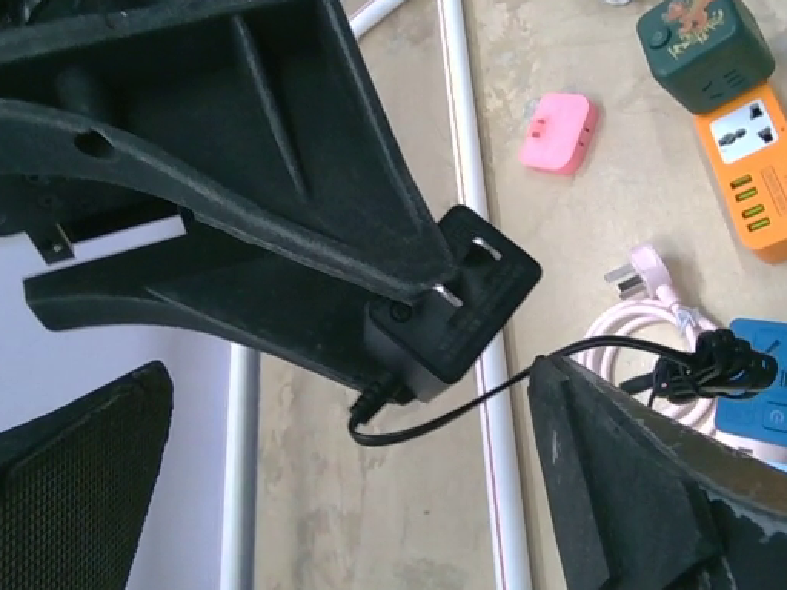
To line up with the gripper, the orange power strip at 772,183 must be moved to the left in this image.
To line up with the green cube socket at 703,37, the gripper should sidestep right.
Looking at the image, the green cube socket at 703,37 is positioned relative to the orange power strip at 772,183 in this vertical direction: up.
